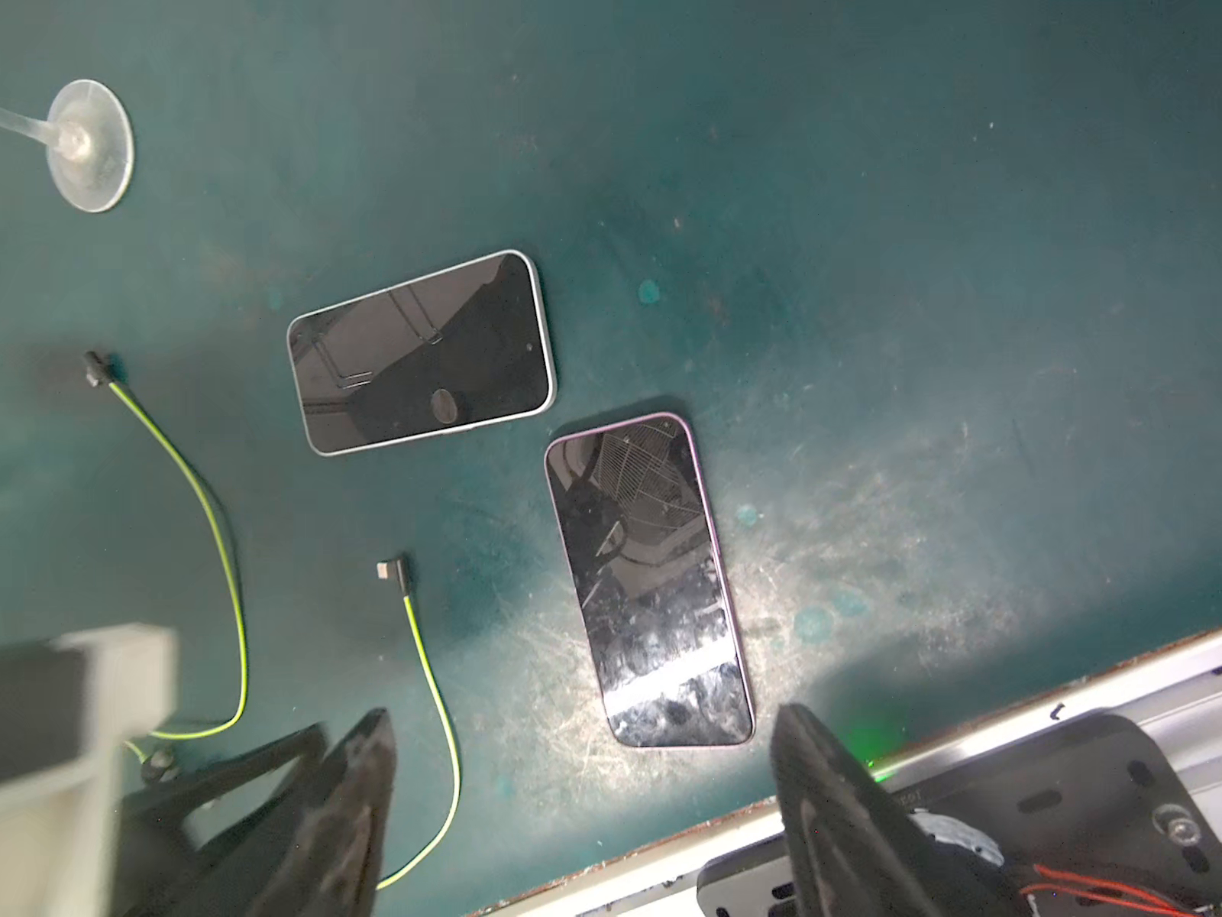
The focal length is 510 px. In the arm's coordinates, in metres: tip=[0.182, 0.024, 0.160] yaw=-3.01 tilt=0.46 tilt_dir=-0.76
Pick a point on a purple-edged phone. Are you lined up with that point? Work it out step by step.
Purple-edged phone: at (635, 523)
Going straight down, the gripper lands at: (674, 531)
Gap right in the picture ≈ -0.018 m
Gap up in the picture ≈ 0.001 m
Picture right, in the arm's axes = (cos(yaw), sin(yaw)) = (cos(-3.01), sin(-3.01)) = (-0.991, -0.131)
Picture up, in the arm's axes = (-sin(yaw), cos(yaw)) = (0.131, -0.991)
Move = gap right * picture right + gap up * picture up = -0.018 * (-0.991, -0.131) + 0.001 * (0.131, -0.991) = (0.018, 0.001) m
Target = tip + move = (0.182, 0.024) + (0.018, 0.001) = (0.200, 0.025) m
Length of the move = sqrt(0.018^2 + 0.001^2) = 0.018 m
Lined up (within 0.02 m)? 0.018 < 0.02, so yes
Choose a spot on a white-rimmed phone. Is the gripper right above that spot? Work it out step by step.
White-rimmed phone: at (427, 358)
Going straight down, the gripper lands at: (674, 531)
Gap right in the picture ≈ -0.128 m
Gap up in the picture ≈ 0.075 m
Picture right, in the arm's axes = (cos(yaw), sin(yaw)) = (cos(-3.01), sin(-3.01)) = (-0.991, -0.131)
Picture up, in the arm's axes = (-sin(yaw), cos(yaw)) = (0.131, -0.991)
Move = gap right * picture right + gap up * picture up = -0.128 * (-0.991, -0.131) + 0.075 * (0.131, -0.991) = (0.137, -0.058) m
Target = tip + move = (0.182, 0.024) + (0.137, -0.058) = (0.319, -0.034) m
Length of the move = sqrt(0.137^2 + (-0.058)^2) = 0.149 m
Lined up (within 0.02 m)? 0.149 >= 0.02, so no
